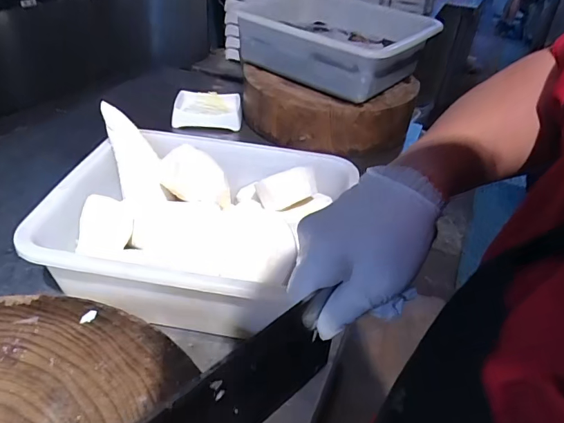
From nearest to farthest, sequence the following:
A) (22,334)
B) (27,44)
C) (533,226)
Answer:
(533,226), (22,334), (27,44)

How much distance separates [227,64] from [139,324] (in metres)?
0.952

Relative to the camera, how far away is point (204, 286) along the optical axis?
43.1 cm

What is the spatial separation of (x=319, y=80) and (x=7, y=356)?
0.702 m

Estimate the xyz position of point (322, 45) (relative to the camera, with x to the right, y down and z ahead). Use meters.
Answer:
(0.074, -0.306, 0.790)

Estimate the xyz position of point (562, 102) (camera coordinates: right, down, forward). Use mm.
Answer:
(193, -75, 302)

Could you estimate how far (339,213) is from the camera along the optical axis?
0.279 meters

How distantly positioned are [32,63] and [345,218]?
138.6 centimetres

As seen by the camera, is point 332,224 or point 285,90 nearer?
point 332,224

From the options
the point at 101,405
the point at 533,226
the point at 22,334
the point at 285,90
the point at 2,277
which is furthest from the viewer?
the point at 285,90

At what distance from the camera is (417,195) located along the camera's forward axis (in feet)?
0.887

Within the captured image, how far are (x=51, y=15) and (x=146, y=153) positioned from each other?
851 millimetres

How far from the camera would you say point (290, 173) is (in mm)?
579

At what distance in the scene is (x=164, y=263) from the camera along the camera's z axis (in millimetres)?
593

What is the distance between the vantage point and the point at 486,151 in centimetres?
31.3

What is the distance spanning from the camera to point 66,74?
4.587 ft

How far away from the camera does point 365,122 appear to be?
0.855 meters

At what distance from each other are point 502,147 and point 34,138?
79.0cm

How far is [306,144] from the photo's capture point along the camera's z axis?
0.873 metres

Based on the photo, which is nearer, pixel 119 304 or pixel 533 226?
pixel 533 226

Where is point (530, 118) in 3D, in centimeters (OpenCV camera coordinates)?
(18.4, -6.9, 32.5)

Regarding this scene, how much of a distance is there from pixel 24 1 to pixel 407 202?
4.081 ft

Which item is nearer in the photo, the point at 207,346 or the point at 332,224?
the point at 332,224
